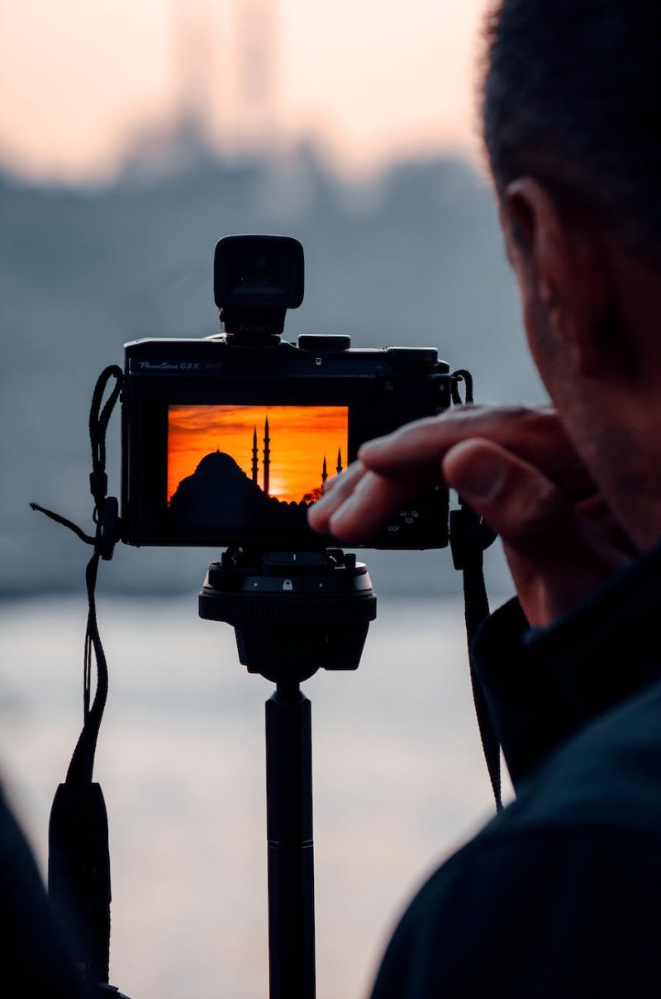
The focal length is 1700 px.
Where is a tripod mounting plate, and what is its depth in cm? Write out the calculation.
Location: (292, 610)
Opposite edges: (202, 592), (368, 624)
Apparent size = √((368 − 202)² + (624 − 592)²) = 169 px
Physical size ≈ 6.3 cm
Distance = focal length × physical size / apparent size = 1700 × 6.3 / 169 = 63.4 cm
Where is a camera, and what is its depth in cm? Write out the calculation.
Location: (264, 416)
Opposite edges: (124, 451), (447, 370)
Apparent size = √((447 − 124)² + (451 − 370)²) = 333 px
Physical size ≈ 12.6 cm
Distance = focal length × physical size / apparent size = 1700 × 12.6 / 333 = 64.3 cm
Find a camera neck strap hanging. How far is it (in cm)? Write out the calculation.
Location: (80, 791)
Opposite edges: (85, 980), (105, 370)
Apparent size = √((105 − 85)² + (980 − 370)²) = 610 px
Physical size ≈ 23.2 cm
Distance = focal length × physical size / apparent size = 1700 × 23.2 / 610 = 64.7 cm
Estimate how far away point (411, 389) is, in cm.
65.2
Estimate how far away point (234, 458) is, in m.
0.637
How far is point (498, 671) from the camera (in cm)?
40.9
